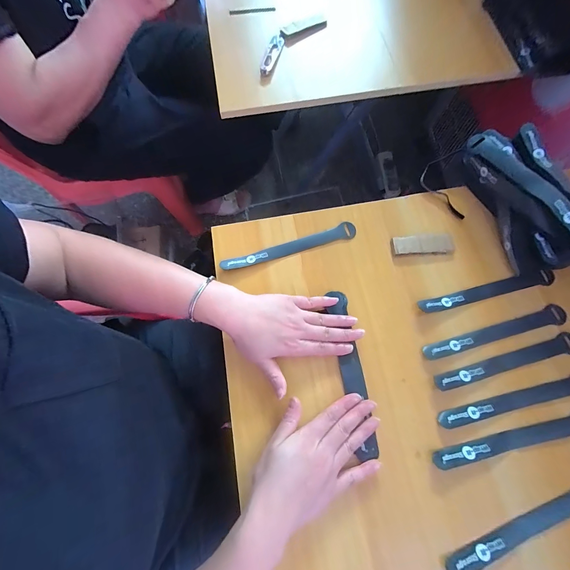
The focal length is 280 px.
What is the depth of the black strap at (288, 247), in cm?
39.5
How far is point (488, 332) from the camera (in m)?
0.359
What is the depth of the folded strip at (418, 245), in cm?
39.2
